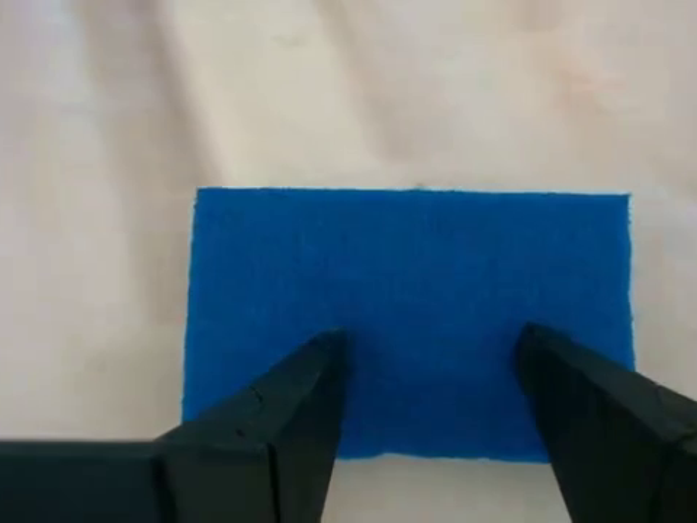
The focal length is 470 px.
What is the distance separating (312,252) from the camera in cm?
10.3

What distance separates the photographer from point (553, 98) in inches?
4.97

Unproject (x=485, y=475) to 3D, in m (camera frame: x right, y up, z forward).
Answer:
(0.035, -0.054, 0.115)

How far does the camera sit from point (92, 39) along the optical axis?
130 mm

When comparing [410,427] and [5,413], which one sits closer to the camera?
[410,427]

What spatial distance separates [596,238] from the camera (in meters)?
0.10

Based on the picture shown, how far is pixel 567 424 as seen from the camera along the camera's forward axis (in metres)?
0.08

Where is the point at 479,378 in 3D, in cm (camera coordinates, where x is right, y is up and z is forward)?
(2.8, -2.5, 9.8)

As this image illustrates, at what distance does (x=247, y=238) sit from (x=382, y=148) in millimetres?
45

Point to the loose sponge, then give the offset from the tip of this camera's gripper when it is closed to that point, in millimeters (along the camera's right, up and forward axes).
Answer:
[414, 276], offset (-5, 16, -6)

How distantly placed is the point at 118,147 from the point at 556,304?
116 mm

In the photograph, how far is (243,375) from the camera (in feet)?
0.33

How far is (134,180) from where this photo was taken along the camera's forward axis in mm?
125

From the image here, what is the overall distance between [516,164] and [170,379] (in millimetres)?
106

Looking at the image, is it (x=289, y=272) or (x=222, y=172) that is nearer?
(x=289, y=272)

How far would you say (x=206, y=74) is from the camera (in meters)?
0.13

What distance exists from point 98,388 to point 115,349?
10 millimetres

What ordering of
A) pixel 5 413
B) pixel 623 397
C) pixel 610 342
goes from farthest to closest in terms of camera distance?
pixel 5 413 > pixel 610 342 > pixel 623 397
